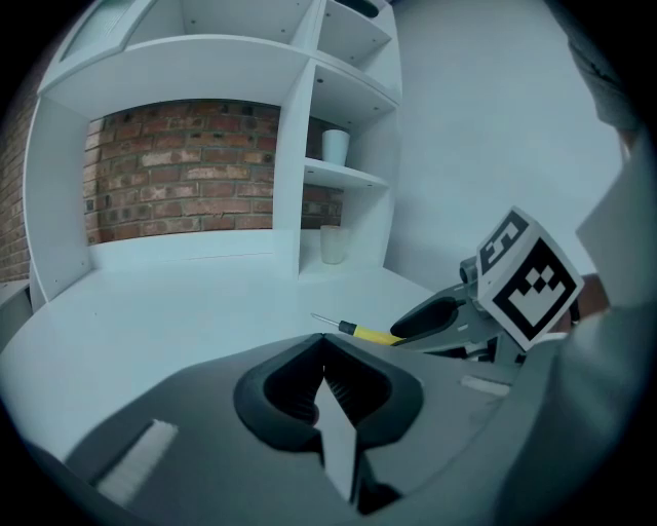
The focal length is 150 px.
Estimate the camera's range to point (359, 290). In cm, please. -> roughly 32.7 cm
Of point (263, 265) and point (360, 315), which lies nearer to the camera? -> point (360, 315)
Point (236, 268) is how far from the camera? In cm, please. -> roughly 37.3 cm
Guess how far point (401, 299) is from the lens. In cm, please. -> roughly 30.3 cm
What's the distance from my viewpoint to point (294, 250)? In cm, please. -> roughly 31.8 cm
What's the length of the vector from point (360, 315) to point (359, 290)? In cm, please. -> roughly 8.9 cm
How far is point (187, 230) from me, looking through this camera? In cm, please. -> roughly 42.6 cm
